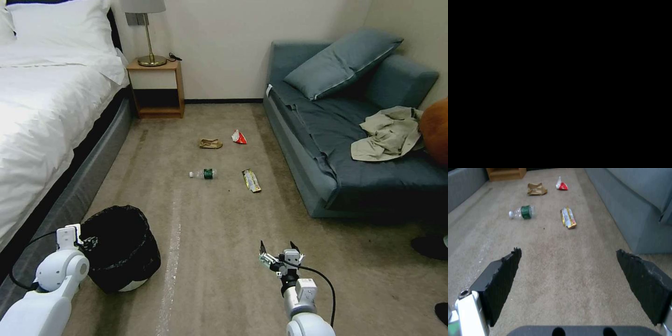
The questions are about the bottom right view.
I need to know which of the surface at x=569, y=244 and the surface at x=573, y=220 is farther from the camera.
1. the surface at x=569, y=244
2. the surface at x=573, y=220
2
Not the pixel distance, the real one: how far is the surface at x=590, y=247 from the bottle @ x=522, y=212?
1. 214 mm
2. 468 mm
3. 98 mm
4. 45 mm
2
Is the bottle @ x=522, y=212 less than 1000 mm away from where the picture was taken?
1. No
2. Yes
2
Depth of the surface at x=468, y=207 from the viewer?
1. 1410 mm
2. 958 mm
2
Camera-to-surface at x=478, y=182 range?
1. 1260 mm
2. 690 mm
1
What's the straight distance from the surface at x=573, y=220 over to the surface at x=468, y=207?
1. 1980 mm
2. 4284 mm
3. 9267 mm
4. 915 mm
4
Depth to the surface at x=499, y=201, please.
1. 1788 mm
2. 1015 mm
3. 3152 mm
2
From this vantage point, how far off is the surface at x=508, y=234?
1. 672 mm
2. 411 mm
1
